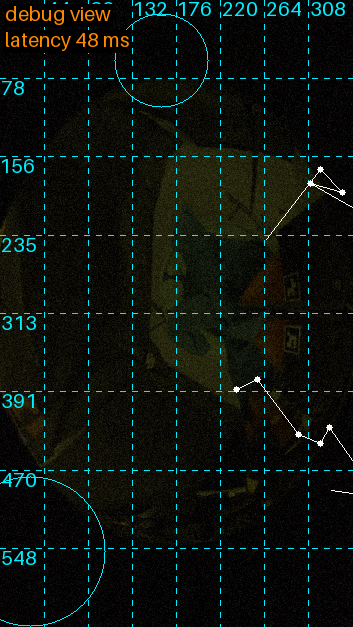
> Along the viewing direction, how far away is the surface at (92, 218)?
Roughly 50.3 centimetres.
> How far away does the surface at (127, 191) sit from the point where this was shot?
Roughly 65.6 centimetres.
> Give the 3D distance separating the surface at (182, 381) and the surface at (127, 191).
Roughly 130.9 centimetres.
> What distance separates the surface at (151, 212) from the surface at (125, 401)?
Roughly 119.6 centimetres.
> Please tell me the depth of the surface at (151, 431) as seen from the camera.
Roughly 77.7 centimetres.
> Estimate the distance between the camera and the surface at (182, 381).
Roughly 105.4 centimetres.
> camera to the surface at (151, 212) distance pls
Roughly 81.0 centimetres.
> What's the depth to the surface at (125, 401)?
Roughly 82.5 centimetres.
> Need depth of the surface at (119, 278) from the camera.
Roughly 76.0 centimetres.
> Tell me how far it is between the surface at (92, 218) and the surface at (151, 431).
Roughly 124.1 centimetres.
